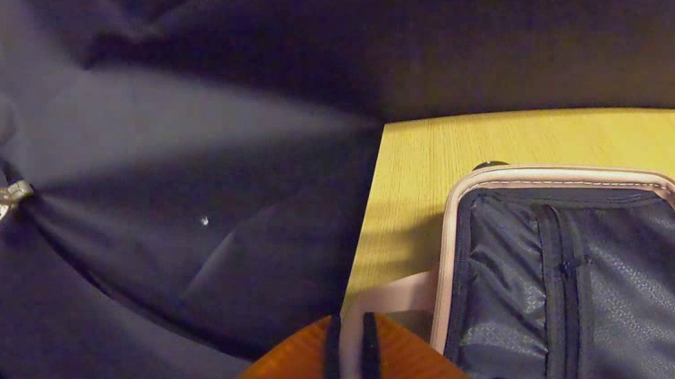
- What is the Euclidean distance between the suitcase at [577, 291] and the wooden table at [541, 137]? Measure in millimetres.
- 208 mm.
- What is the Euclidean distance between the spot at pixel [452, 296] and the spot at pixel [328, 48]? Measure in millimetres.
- 251 mm.
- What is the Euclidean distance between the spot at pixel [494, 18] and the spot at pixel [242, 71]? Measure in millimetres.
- 252 mm.
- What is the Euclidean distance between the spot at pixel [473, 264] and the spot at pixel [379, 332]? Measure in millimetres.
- 90 mm.
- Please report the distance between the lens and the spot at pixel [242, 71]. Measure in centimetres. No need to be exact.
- 27 cm.
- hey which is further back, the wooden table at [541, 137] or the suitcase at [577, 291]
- The wooden table.
